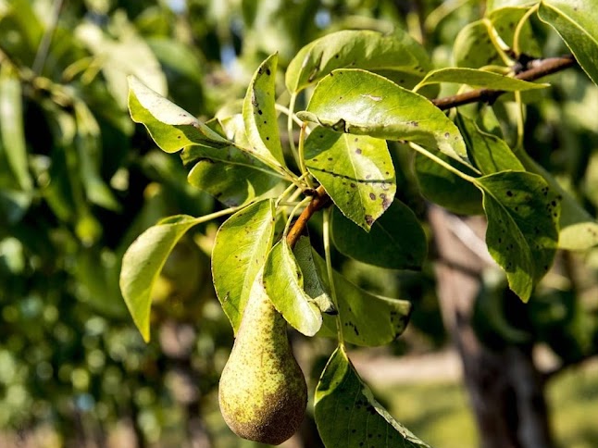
From one end to the other, the hanging pear at (261, 375) is roughly 10.0cm.
The span of the hanging pear at (261, 375) from edge to edge is 5.0cm.
The camera is separated from the hanging pear at (261, 375) by 51.6cm.
The scene depth at the green leaf at (383, 444) is 51.1cm.
The segment joining the green leaf at (383, 444) and the hanging pear at (261, 375) has a length of 8.2cm.
